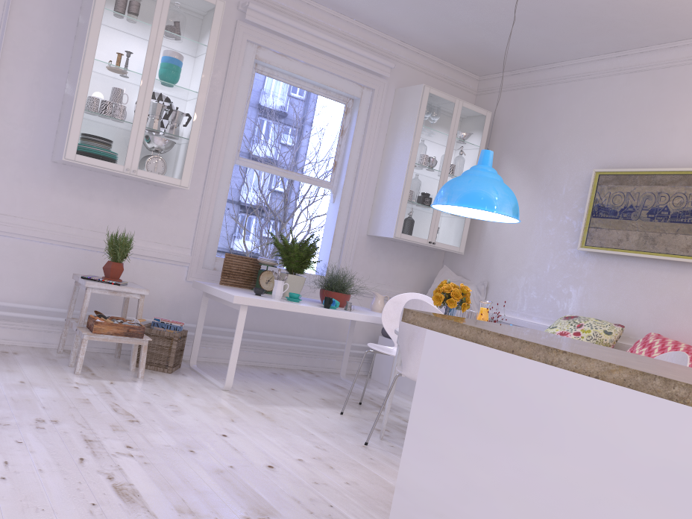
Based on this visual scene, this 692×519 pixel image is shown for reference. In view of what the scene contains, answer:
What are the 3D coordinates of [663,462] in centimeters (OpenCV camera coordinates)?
(67, 43, 139)

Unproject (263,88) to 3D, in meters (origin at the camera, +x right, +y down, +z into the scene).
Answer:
(-0.66, -1.37, 5.34)

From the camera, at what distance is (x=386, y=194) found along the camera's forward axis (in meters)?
5.71

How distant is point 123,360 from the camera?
452 centimetres

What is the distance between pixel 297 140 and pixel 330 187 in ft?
1.65

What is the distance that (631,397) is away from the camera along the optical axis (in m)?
1.48

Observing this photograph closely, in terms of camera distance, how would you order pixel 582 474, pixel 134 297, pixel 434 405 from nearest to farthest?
pixel 582 474, pixel 434 405, pixel 134 297

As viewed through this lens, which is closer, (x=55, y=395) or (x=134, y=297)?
(x=55, y=395)

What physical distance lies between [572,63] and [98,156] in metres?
3.74

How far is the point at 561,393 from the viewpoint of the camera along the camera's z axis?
1627 millimetres

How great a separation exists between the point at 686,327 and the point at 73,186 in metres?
4.20

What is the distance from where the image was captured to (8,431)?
272cm

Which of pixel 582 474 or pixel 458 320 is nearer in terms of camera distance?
pixel 582 474

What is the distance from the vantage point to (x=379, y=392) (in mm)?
5208

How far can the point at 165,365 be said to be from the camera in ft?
14.7

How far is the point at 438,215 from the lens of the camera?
576cm

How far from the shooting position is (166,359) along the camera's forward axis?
14.5 feet

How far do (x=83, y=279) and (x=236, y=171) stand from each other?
15.6ft

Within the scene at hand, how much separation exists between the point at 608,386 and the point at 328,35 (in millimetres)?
4375

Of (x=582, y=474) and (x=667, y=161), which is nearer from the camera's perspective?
(x=582, y=474)

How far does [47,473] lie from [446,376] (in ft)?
4.88

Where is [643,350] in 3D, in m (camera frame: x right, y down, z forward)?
(1.89, 0.58, 4.18)

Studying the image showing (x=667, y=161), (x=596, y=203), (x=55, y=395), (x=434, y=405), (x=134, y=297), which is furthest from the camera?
(x=596, y=203)
